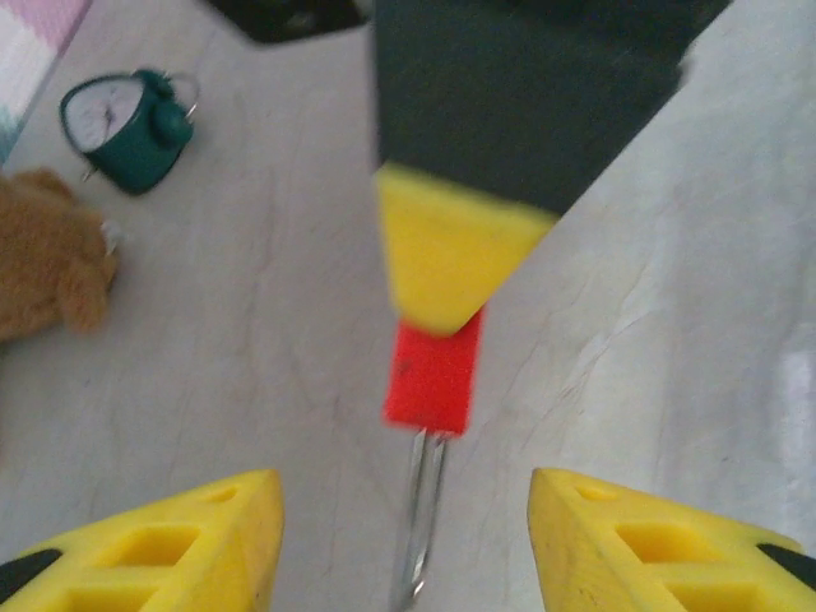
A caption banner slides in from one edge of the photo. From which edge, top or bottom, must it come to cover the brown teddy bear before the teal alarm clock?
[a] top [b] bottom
[b]
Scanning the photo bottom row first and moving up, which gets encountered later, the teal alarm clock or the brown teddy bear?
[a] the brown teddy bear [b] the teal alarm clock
[b]
